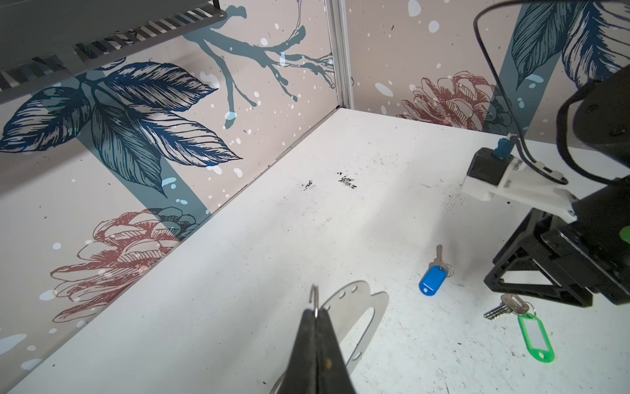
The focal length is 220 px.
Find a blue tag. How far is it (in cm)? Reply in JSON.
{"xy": [431, 281], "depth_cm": 32.2}
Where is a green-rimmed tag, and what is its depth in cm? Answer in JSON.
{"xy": [535, 334], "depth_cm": 26.1}
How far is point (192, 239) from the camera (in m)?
0.486
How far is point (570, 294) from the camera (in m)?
0.195
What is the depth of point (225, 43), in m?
0.476
